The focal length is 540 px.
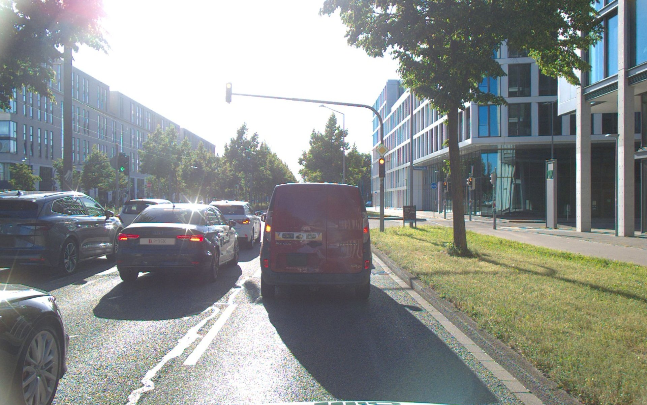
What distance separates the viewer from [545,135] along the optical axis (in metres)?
49.0

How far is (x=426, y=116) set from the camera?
234ft

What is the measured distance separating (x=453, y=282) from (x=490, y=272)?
166 cm

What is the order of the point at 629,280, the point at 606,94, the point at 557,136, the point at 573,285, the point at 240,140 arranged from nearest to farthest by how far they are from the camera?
the point at 573,285 → the point at 629,280 → the point at 606,94 → the point at 557,136 → the point at 240,140

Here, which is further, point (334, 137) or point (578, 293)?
point (334, 137)

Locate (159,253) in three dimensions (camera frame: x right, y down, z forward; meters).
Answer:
(-2.92, 0.89, 9.41)

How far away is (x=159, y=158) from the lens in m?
69.4

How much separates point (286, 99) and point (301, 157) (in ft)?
151

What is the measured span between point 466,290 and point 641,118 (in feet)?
78.8

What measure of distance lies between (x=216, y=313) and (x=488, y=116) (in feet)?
153

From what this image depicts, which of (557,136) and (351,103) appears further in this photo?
(557,136)

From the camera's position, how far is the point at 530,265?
12.3 m

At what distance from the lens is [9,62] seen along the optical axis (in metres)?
12.6

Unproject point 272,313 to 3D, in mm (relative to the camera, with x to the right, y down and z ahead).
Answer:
(-795, 1539, 7703)

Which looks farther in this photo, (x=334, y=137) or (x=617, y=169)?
(x=334, y=137)

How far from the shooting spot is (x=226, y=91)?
23814 millimetres

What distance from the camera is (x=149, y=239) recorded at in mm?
9479

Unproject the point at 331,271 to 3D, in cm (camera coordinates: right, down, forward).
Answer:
(3, 103, 818)

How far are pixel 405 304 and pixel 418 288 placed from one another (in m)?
1.45

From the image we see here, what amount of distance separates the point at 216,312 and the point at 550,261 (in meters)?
9.41

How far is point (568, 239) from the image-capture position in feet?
78.6

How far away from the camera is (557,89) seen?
3458 cm

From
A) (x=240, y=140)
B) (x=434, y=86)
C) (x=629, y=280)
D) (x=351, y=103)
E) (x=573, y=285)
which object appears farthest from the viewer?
(x=240, y=140)
